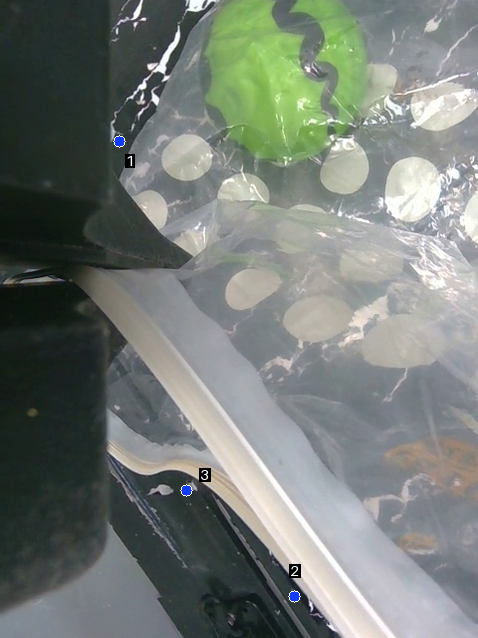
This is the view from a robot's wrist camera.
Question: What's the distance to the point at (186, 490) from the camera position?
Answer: 40.4cm.

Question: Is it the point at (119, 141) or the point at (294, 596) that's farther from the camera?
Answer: The point at (294, 596).

